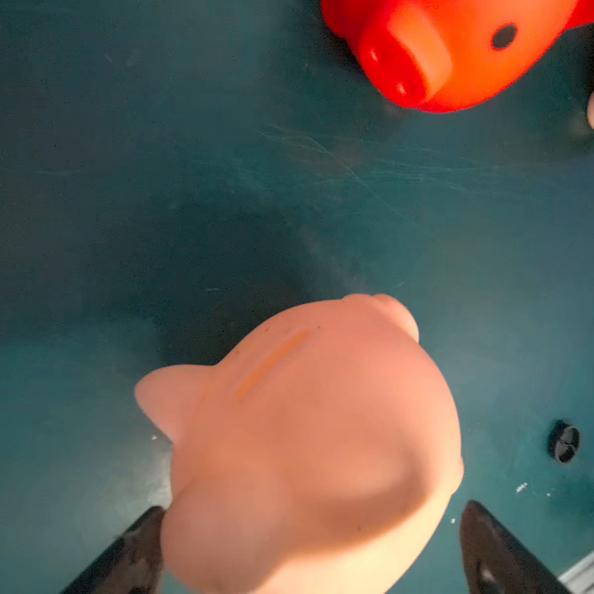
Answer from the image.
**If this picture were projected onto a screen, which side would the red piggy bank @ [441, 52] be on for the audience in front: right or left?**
right

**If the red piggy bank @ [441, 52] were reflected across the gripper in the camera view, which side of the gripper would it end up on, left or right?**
left

